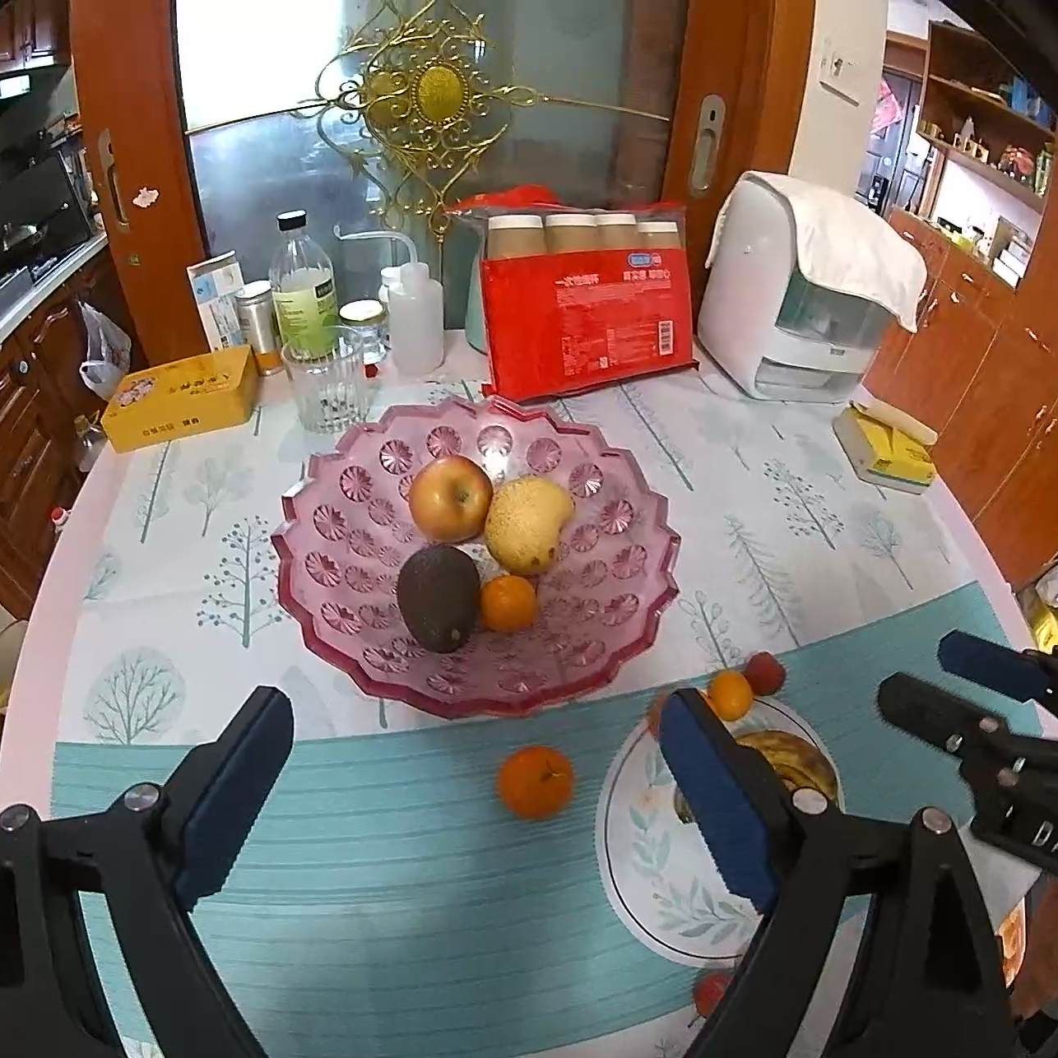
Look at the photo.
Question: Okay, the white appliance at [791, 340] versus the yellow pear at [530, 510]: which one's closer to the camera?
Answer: the yellow pear

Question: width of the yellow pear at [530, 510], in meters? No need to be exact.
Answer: ~0.05 m

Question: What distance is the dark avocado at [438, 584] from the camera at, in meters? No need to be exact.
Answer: ~0.32 m

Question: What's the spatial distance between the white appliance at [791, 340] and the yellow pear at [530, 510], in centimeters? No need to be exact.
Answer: ~43 cm

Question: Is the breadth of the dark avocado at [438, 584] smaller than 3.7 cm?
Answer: no

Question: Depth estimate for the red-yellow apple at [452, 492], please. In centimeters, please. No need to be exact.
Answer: ~37 cm

